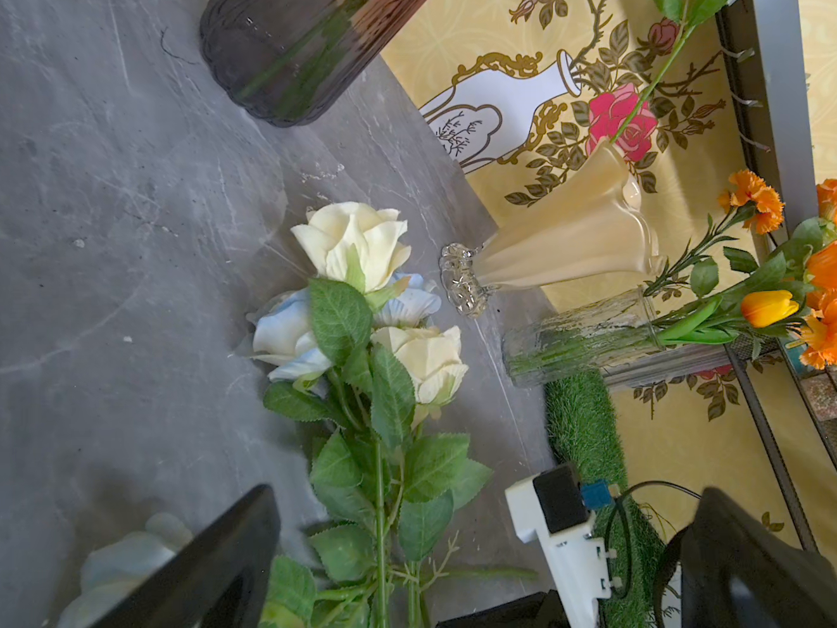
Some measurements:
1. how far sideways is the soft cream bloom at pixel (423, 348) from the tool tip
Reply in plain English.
From here, 0.039 meters left.
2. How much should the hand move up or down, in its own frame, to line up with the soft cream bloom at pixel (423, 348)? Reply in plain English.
You'd move 0.093 meters down.
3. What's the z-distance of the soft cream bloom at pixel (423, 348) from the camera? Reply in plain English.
0.299 meters or so.
